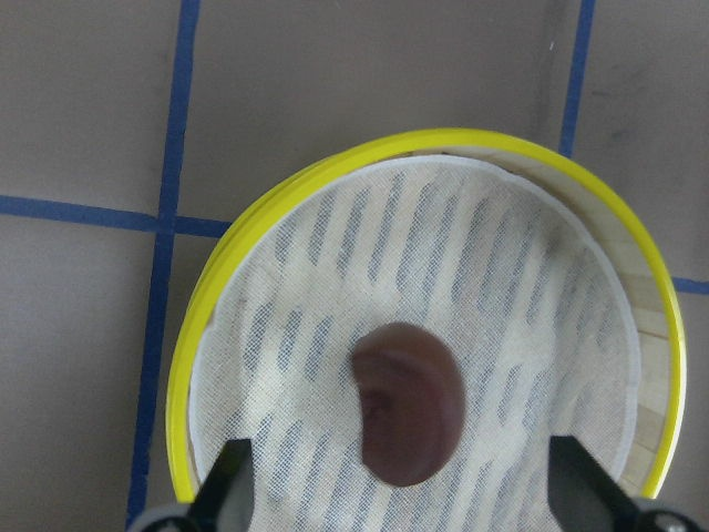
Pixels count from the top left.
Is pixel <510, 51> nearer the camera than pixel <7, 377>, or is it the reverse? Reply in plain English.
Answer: Pixel <7, 377> is the nearer one.
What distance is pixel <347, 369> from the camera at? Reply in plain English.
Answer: About 9.2 inches from the camera.
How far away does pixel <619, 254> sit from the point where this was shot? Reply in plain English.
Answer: It's 9.2 inches away.
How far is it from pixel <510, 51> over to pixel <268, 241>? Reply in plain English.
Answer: The distance is about 8.4 inches.
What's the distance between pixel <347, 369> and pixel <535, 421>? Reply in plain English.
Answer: I'd say 4.0 inches.
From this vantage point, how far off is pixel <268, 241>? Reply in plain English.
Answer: Close to 8.5 inches.
